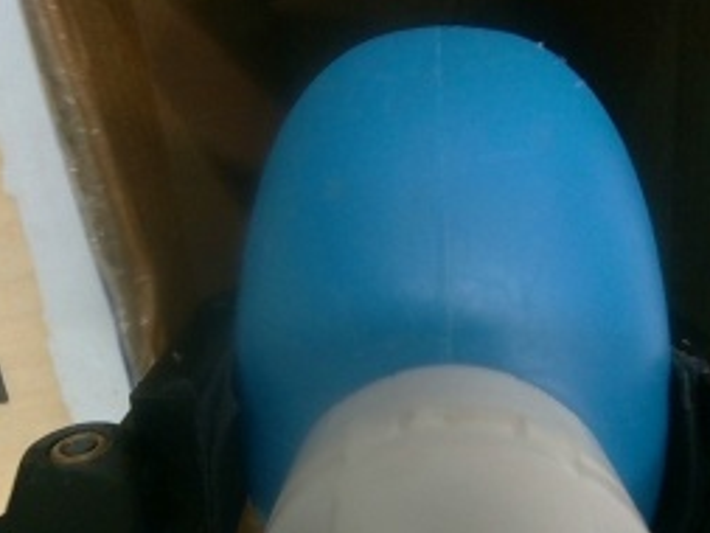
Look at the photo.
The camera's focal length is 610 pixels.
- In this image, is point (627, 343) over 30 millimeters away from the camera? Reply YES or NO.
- YES
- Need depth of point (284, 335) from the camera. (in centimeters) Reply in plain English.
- Point (284, 335) is at a depth of 7.5 centimeters.
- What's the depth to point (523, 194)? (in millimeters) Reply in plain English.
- The z-distance from the camera to point (523, 194) is 73 millimeters.
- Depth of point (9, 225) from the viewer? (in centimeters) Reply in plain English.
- Measured from the camera, point (9, 225) is 28.2 centimeters away.
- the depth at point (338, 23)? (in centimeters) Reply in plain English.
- From the lens, point (338, 23) is about 23.1 centimeters away.
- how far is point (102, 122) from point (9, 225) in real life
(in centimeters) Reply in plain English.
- Straight-line distance, point (9, 225) to point (102, 122): 22.8 centimeters.
